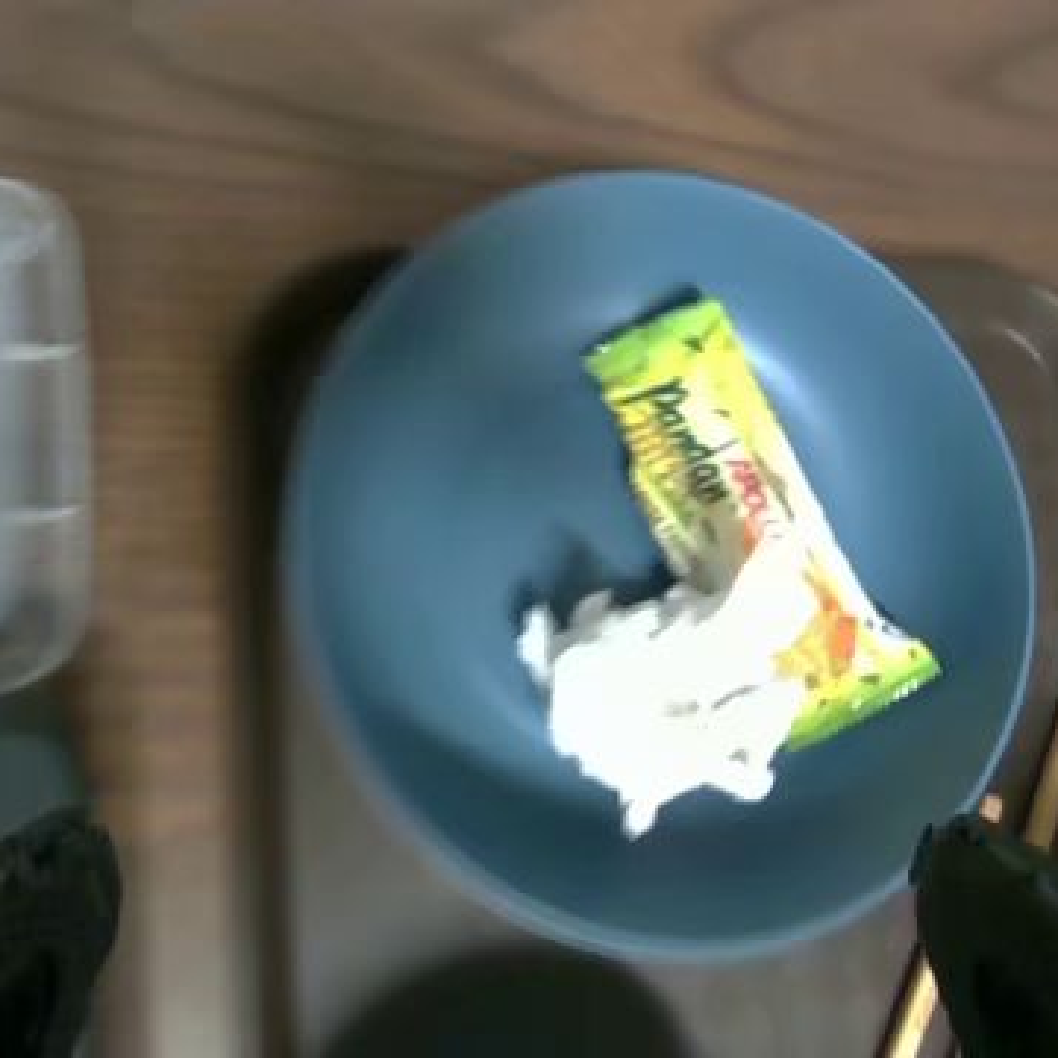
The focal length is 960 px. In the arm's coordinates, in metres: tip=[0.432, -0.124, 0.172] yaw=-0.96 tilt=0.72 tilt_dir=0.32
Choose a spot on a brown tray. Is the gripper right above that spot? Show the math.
Brown tray: at (362, 921)
Spot straight below the gripper: (354, 797)
Error right in the picture ~ 0.004 m
Error up in the picture ~ -0.032 m
Picture right, in the arm's axes = (cos(yaw), sin(yaw)) = (cos(-0.96), sin(-0.96)) = (0.574, -0.819)
Picture up, in the arm's axes = (-sin(yaw), cos(yaw)) = (0.819, 0.574)
Move = error right * picture right + error up * picture up = 0.004 * (0.574, -0.819) + (-0.032) * (0.819, 0.574) = (-0.024, -0.022) m
New position = tip + move = (0.432, -0.124) + (-0.024, -0.022) = (0.408, -0.146) m
Distance to move = sqrt((-0.024)**2 + (-0.022)**2) = 0.033 m
Lined up (within 0.02 m)? 0.033 >= 0.02, so no
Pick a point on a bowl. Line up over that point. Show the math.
Bowl: at (459, 518)
Spot straight below the gripper: (354, 797)
Error right in the picture ~ 0.026 m
Error up in the picture ~ 0.078 m
Picture right, in the arm's axes = (cos(yaw), sin(yaw)) = (cos(-0.96), sin(-0.96)) = (0.574, -0.819)
Picture up, in the arm's axes = (-sin(yaw), cos(yaw)) = (0.819, 0.574)
Move = error right * picture right + error up * picture up = 0.026 * (0.574, -0.819) + 0.078 * (0.819, 0.574) = (0.079, 0.023) m
New position = tip + move = (0.432, -0.124) + (0.079, 0.023) = (0.511, -0.101) m
Distance to move = sqrt(0.079**2 + 0.023**2) = 0.082 m
Already lined up (within 0.02 m)? 0.082 >= 0.02, so no
